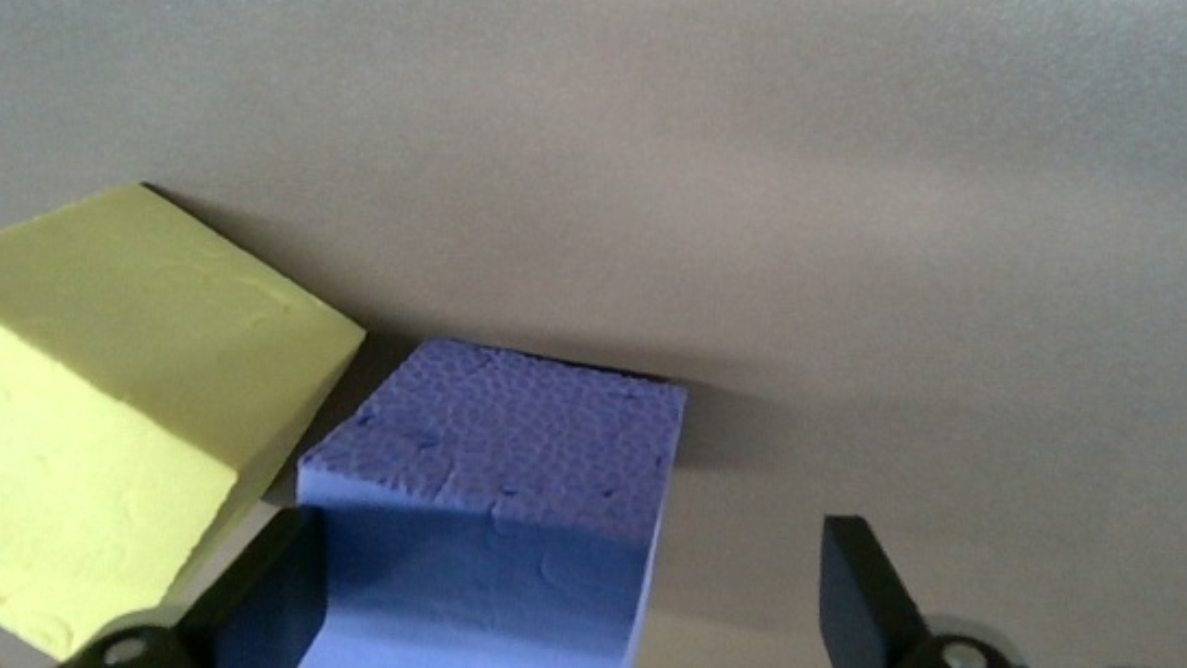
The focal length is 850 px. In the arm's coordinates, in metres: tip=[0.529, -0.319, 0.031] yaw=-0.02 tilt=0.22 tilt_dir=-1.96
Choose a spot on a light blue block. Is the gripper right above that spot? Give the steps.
Light blue block: pixel (496, 545)
Spot straight below the gripper: (575, 558)
Error right in the picture ≈ -0.009 m
Error up in the picture ≈ 0.019 m
Picture right, in the arm's axes = (cos(yaw), sin(yaw)) = (cos(-0.02), sin(-0.02)) = (1.000, -0.020)
Picture up, in the arm's axes = (-sin(yaw), cos(yaw)) = (0.020, 1.000)
Move = error right * picture right + error up * picture up = -0.009 * (1.000, -0.020) + 0.019 * (0.020, 1.000) = (-0.009, 0.019) m
New position = tip + move = (0.529, -0.319) + (-0.009, 0.019) = (0.520, -0.300) m
Length of the move = sqrt((-0.009)^2 + 0.019^2) = 0.021 m
Lined up (within 0.02 m)? 0.021 >= 0.02, so no
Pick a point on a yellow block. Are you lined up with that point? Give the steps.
Yellow block: pixel (111, 405)
Spot straight below the gripper: (575, 558)
Error right in the picture ≈ -0.074 m
Error up in the picture ≈ 0.043 m
Picture right, in the arm's axes = (cos(yaw), sin(yaw)) = (cos(-0.02), sin(-0.02)) = (1.000, -0.020)
Picture up, in the arm's axes = (-sin(yaw), cos(yaw)) = (0.020, 1.000)
Move = error right * picture right + error up * picture up = -0.074 * (1.000, -0.020) + 0.043 * (0.020, 1.000) = (-0.073, 0.044) m
New position = tip + move = (0.529, -0.319) + (-0.073, 0.044) = (0.456, -0.275) m
Length of the move = sqrt((-0.073)^2 + 0.044^2) = 0.085 m
Lined up (within 0.02 m)? 0.085 >= 0.02, so no
